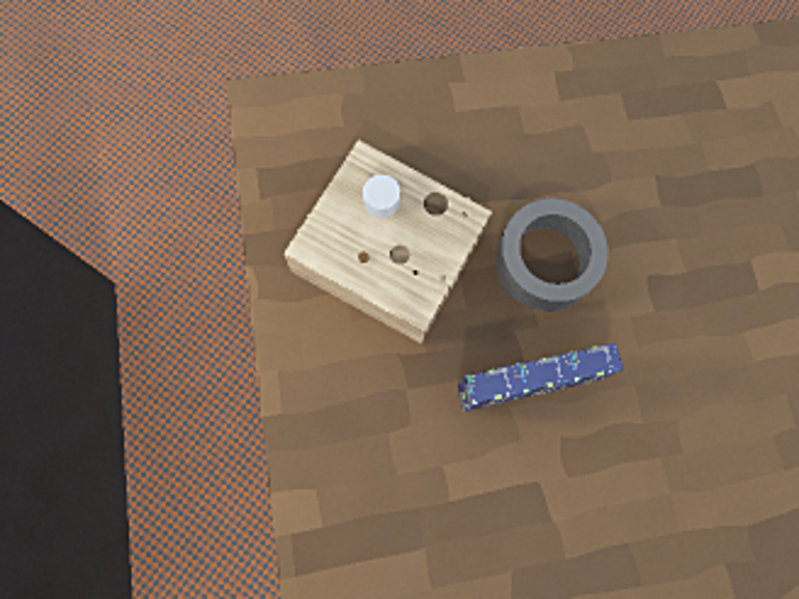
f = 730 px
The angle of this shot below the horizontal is 77°.
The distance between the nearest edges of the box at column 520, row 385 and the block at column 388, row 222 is 57 mm.
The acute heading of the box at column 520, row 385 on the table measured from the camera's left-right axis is 12°.
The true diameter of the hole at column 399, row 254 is 20 mm.
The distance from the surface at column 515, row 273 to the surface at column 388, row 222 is 138 mm.
